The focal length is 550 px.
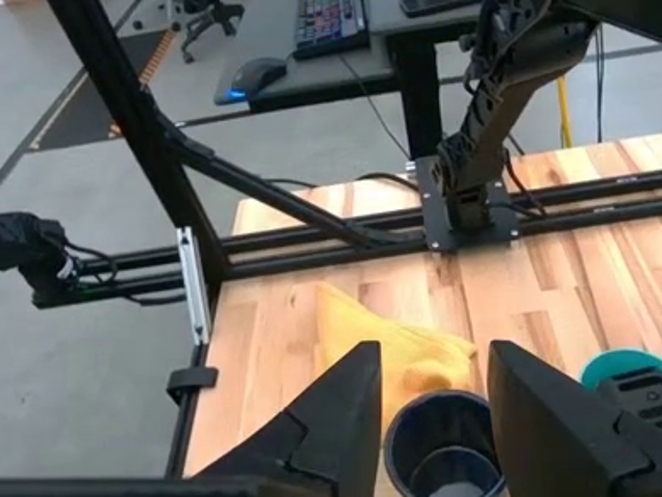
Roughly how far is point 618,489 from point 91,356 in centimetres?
213.8

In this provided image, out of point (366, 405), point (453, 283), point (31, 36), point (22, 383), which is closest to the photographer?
point (366, 405)

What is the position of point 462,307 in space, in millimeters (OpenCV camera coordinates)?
(166, 74, 677)

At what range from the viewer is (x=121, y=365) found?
191.8cm

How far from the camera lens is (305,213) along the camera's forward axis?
73.7 centimetres

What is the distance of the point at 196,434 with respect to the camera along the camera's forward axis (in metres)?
0.635

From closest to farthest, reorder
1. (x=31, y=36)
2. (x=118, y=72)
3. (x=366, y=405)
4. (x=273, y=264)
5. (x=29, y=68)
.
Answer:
(x=366, y=405)
(x=118, y=72)
(x=273, y=264)
(x=29, y=68)
(x=31, y=36)

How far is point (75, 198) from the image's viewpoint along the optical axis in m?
2.726

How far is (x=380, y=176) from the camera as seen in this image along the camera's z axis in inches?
35.49

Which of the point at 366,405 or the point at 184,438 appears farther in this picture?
the point at 184,438

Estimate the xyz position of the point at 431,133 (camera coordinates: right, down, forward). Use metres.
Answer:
(0.208, -0.235, 1.117)

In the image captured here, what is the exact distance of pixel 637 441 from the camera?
2.43 inches

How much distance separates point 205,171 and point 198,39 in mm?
3522

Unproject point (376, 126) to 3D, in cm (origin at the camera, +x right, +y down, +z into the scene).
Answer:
(22.6, -58.0, 263.7)

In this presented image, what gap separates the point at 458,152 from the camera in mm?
629

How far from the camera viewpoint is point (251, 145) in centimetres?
274.7

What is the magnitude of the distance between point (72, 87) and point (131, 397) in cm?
261.4

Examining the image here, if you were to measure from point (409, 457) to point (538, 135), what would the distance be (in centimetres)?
213.4

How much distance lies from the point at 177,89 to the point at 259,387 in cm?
303.1

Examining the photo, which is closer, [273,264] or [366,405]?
[366,405]

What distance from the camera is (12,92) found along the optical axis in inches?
150.33

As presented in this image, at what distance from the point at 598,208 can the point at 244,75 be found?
69.5cm

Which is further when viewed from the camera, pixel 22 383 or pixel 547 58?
pixel 22 383
